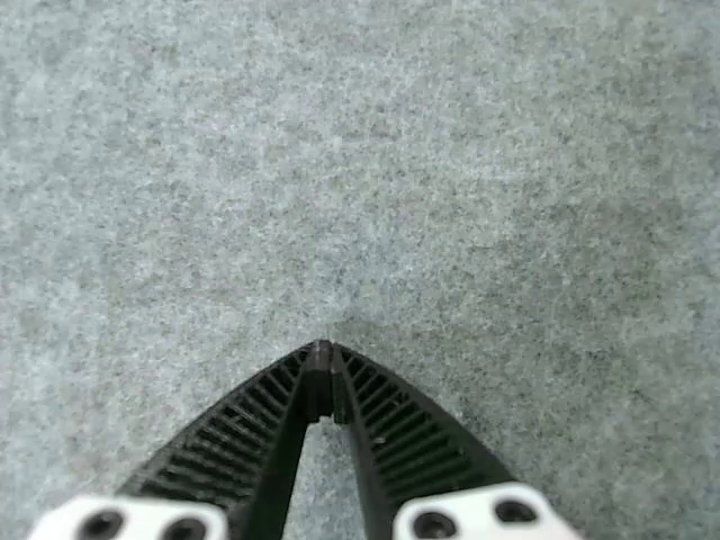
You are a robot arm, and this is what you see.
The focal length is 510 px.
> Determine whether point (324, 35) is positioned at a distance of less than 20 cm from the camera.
yes
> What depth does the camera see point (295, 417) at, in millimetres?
102 mm
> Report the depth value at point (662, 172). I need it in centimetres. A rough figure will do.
13 cm
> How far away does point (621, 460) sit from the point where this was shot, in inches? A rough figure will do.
5 in
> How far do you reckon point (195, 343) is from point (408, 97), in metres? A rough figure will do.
0.09 m
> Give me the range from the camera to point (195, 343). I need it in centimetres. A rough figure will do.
14 cm
